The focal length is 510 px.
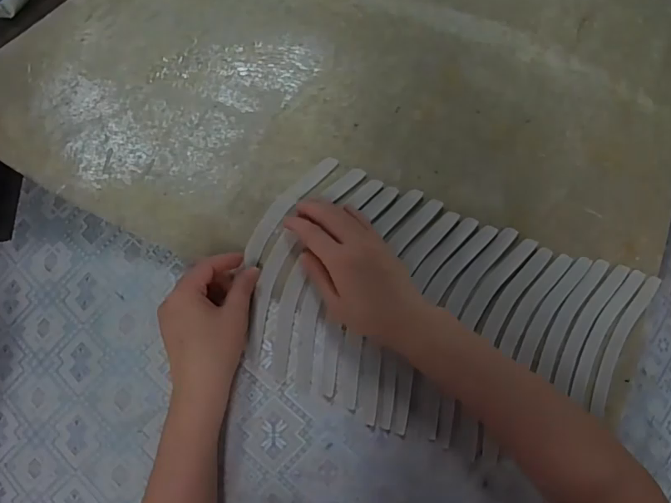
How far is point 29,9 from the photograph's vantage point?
26.05 inches

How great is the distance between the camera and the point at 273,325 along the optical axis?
0.46 meters

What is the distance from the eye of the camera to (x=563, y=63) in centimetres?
51.7

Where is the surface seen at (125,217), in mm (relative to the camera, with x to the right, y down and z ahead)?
(-206, -37, 479)

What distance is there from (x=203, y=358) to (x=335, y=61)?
36.4 cm

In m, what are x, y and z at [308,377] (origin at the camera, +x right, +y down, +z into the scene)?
(-0.022, 0.111, 0.446)

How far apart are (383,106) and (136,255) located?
303 millimetres

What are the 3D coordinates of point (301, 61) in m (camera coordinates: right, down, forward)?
(-0.031, -0.217, 0.557)

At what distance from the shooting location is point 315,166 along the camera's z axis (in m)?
0.52

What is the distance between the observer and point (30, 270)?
1.574ft

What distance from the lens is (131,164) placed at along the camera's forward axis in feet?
1.61

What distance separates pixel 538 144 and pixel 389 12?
22.5 centimetres

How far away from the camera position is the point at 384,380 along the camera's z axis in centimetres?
44.3

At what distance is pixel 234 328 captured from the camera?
1.358 feet

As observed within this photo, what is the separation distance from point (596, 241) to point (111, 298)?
1.635 feet

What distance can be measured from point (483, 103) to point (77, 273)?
0.47 m

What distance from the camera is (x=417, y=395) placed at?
43.8 centimetres
